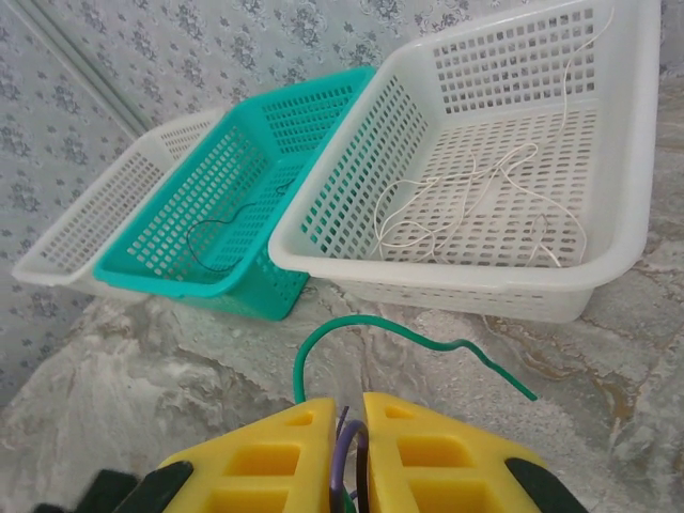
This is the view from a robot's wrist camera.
Please tell me the depth of the spot at (566, 428) as seen from the camera. Measure in centimeters. Don't use digits.
twenty-six centimetres
Please tell me the depth of the spot at (410, 164) as seen from the camera. Measure in centimeters. Don't use digits.
forty-nine centimetres
Please tell me the depth of the spot at (407, 470) as seen from the camera. Measure in centimeters. Don't use digits.
six centimetres
Please tell me the depth of the spot at (532, 257) as seen from the camera. Measure in centimeters. Don't use digits.
thirty-four centimetres
Please tell me the depth of the spot at (354, 167) as seen from the camera. Measure in centimeters. Don't use digits.
forty-three centimetres
Please tell me the depth of the spot at (242, 452) as seen from the camera. Measure in centimeters. Don't use digits.
seven centimetres
what's the real distance the spot at (354, 167) to the spot at (407, 470)
Measure in centimeters. Don't use digits.
thirty-nine centimetres
